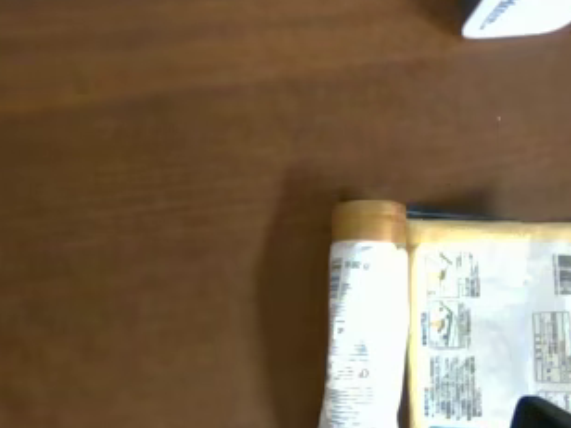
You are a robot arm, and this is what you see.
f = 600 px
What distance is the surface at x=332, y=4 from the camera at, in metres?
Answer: About 0.460 metres.
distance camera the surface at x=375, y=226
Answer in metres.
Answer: About 0.378 metres.
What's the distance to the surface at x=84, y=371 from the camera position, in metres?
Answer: About 0.381 metres.
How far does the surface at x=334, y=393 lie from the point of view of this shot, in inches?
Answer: About 14.4 inches.
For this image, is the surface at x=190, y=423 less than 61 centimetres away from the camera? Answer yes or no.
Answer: Yes.
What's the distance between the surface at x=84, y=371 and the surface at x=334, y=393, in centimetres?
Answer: About 16.1 centimetres.
